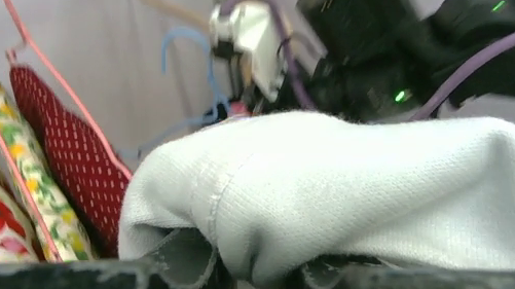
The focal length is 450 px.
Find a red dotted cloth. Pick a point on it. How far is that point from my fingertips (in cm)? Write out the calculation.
Where the fingertips would meet: at (261, 177), depth ≈ 14.9 cm
Red dotted cloth: at (92, 181), depth ≈ 43.6 cm
Forward = object depth - fingertip depth = 43.6 - 14.9 = 28.7 cm
Right of the fingertips ≈ -17.0 cm
Down from the fingertips ≈ 4.0 cm
Distance = √(forward² + right² + down²) = √(28.7² + (-17.0)² + 4.0²) = 33.6 cm
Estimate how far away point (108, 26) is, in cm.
78.9
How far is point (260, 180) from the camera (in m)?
0.077
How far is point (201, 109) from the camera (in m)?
1.049
